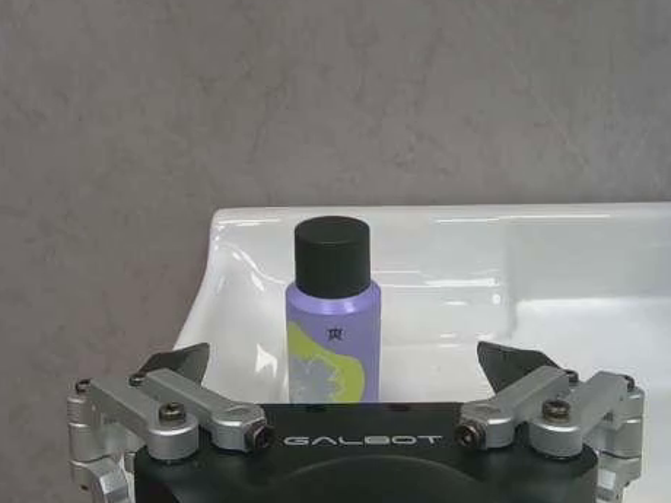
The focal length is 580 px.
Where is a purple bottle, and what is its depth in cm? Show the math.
Pixel: (333, 298)
Opposite edges: (286, 309), (379, 309)
Span in pixels = 379 - 286 = 93 px
Real span: about 4.2 cm
Depth = focal length * real span / span in pixels = 580 * 4.2 / 93 = 26.2 cm
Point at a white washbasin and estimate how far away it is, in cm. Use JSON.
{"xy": [627, 287], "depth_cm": 42.7}
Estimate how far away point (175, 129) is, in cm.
42.6
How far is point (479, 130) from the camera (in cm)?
42.1
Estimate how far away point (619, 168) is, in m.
0.429
